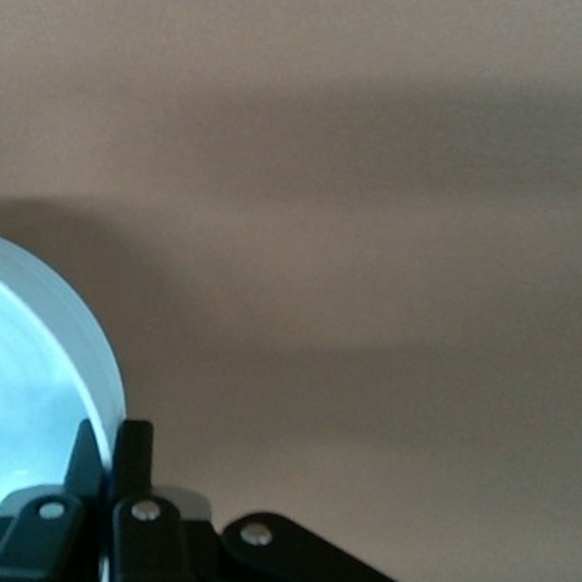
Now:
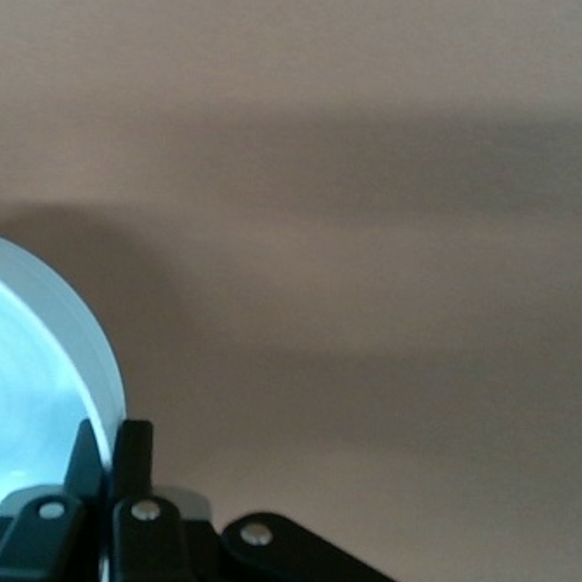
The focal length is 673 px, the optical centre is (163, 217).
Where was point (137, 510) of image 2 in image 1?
on the gripper
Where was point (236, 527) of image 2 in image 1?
on the gripper
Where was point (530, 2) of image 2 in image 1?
out of view
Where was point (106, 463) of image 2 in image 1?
on the gripper
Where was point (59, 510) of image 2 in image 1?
on the gripper
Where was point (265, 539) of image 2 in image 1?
on the gripper
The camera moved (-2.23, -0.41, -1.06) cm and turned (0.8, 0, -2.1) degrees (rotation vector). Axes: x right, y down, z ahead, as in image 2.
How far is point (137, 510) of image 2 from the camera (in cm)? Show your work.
Same point in image 1: it moves with the camera, so can't triangulate
Depth ≈ 11.7 cm
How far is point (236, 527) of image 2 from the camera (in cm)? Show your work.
Same point in image 1: it moves with the camera, so can't triangulate
Depth ≈ 11.3 cm
